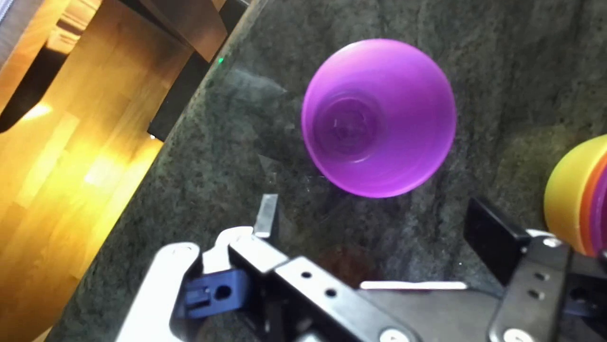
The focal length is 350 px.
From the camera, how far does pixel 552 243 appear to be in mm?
116

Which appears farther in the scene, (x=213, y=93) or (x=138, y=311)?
(x=213, y=93)

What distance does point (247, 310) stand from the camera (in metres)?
0.114

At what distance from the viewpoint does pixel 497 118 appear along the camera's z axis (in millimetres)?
258

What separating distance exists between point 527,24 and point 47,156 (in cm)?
126.5

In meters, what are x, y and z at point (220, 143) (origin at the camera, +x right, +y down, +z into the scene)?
(-0.062, -0.021, 0.250)

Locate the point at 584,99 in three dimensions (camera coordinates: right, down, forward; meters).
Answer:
(0.208, -0.055, 0.261)

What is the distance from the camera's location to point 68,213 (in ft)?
3.624

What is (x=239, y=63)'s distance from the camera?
246 millimetres

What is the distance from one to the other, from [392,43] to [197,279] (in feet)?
0.440

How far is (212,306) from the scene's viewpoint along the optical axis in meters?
0.114

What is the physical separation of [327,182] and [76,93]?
43.55 inches

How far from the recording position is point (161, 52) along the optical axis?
1.079 meters

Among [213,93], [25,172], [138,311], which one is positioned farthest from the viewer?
[25,172]

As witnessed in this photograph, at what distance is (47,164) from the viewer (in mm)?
1078

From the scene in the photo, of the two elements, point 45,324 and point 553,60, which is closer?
point 553,60

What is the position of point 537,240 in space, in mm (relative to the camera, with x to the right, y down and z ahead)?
(79, 23, 120)

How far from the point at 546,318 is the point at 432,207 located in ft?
0.622

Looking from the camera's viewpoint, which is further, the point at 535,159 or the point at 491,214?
the point at 535,159

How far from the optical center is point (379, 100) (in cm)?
23.7

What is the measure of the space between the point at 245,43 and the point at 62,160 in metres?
1.099

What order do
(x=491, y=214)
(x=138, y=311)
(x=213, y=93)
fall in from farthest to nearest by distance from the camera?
(x=213, y=93), (x=491, y=214), (x=138, y=311)
